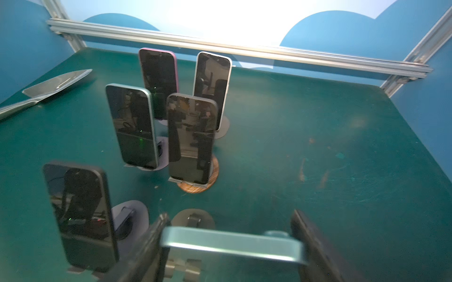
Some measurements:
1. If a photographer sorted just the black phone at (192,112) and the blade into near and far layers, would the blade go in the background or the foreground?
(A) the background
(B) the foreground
A
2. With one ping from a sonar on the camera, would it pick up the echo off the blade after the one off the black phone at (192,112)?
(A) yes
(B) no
A
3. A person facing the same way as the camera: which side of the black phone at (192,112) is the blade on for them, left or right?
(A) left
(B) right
A
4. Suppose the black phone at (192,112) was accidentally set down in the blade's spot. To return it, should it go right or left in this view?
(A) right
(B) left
A
